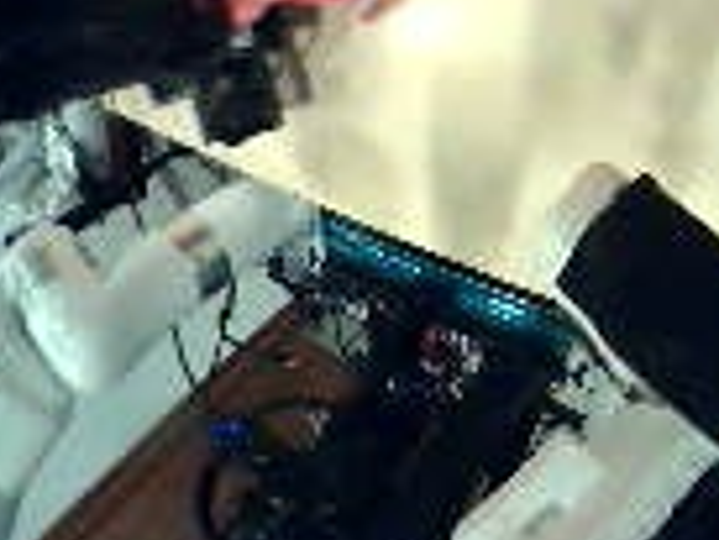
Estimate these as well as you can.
### Find which of point <97, 306> and point <254, 322> lies farther from the camera.
point <254, 322>

### Would you say point <516, 238> or point <160, 280> is farther from the camera?
point <160, 280>

### Would point <600, 86> be more than 30 cm from the camera in this shot?
no

